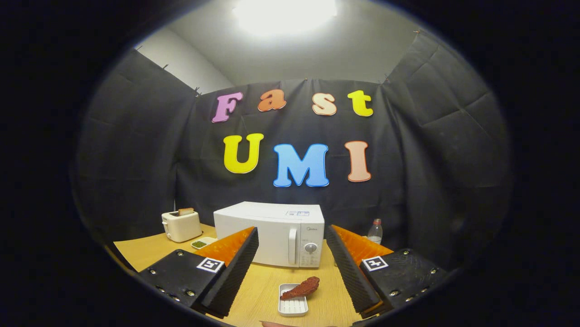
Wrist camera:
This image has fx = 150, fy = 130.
[request] Say the depth of the bottle near <374, 232>.
[reply] 44.4cm
[request] Tell me the distance from the camera to the toaster near <181, 225>.
[reply] 51.5cm
[request] what is distance of the microwave near <271, 232> to the camera
[reply] 43.1cm
[request] how far pixel <334, 69> from the microwave near <271, 232>
[reply] 266.6cm
[request] depth of pixel <414, 149>
[reply] 67.8cm
